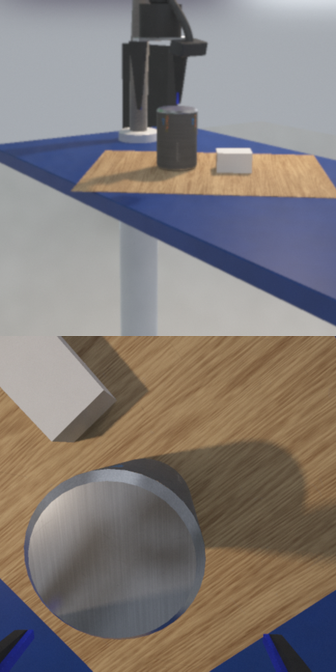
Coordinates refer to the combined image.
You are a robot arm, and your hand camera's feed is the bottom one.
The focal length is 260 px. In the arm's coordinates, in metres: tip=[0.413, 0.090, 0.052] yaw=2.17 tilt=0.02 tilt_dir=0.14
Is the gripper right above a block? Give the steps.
Block: at (47, 383)
Going straight down, the gripper lands at: (149, 632)
Error right in the picture ≈ -0.067 m
Error up in the picture ≈ 0.113 m
Picture right, in the arm's axes = (cos(yaw), sin(yaw)) = (cos(2.17), sin(2.17)) = (-0.564, 0.826)
Picture up, in the arm's axes = (-sin(yaw), cos(yaw)) = (-0.826, -0.564)
Move = error right * picture right + error up * picture up = -0.067 * (-0.564, 0.826) + 0.113 * (-0.826, -0.564) = (-0.056, -0.119) m
New position = tip + move = (0.413, 0.090) + (-0.056, -0.119) = (0.357, -0.029) m
Distance to move = sqrt((-0.056)^2 + (-0.119)^2) = 0.132 m
Lined up (within 0.02 m)? 0.132 >= 0.02, so no
